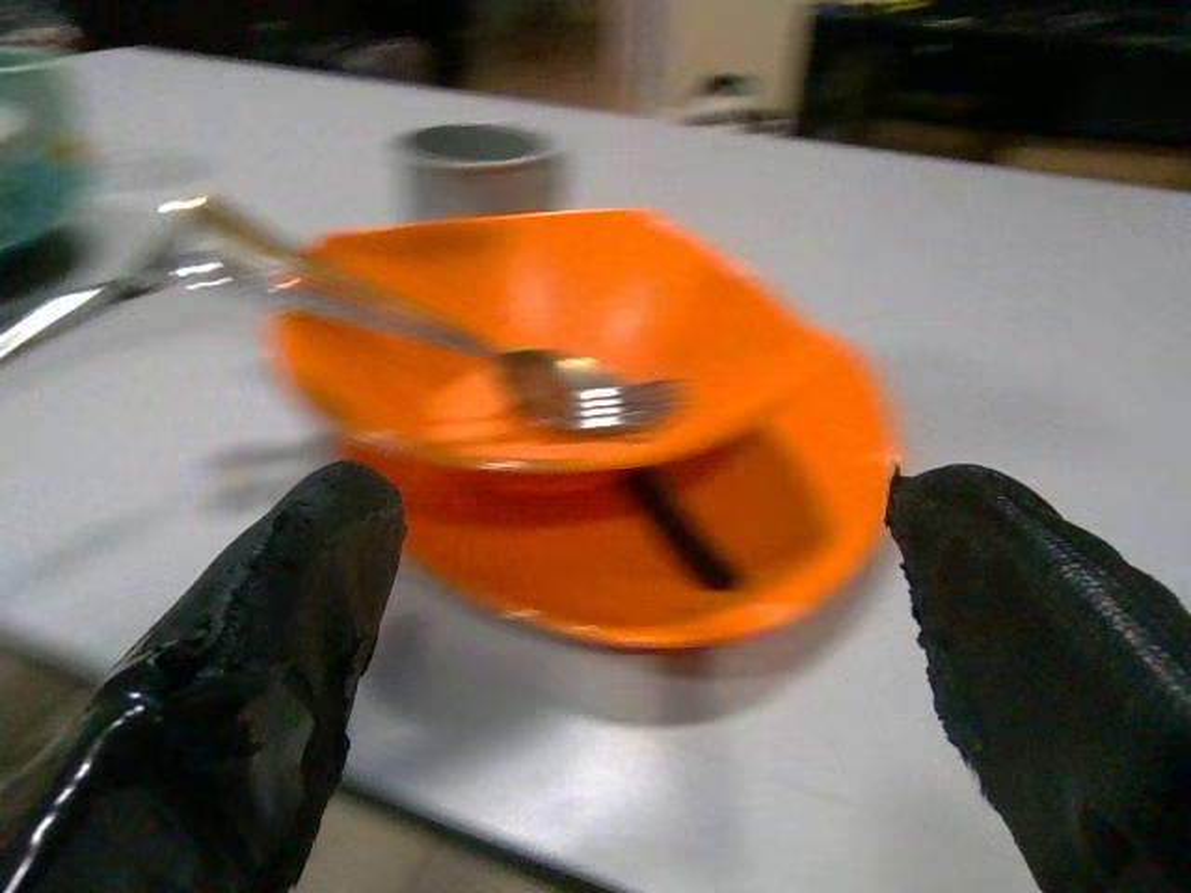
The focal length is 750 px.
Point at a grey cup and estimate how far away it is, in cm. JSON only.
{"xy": [475, 170], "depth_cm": 33.6}
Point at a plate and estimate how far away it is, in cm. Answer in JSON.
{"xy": [747, 559], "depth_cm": 24.4}
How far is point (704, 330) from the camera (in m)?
0.30
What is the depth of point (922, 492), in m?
0.09
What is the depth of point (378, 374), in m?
0.28
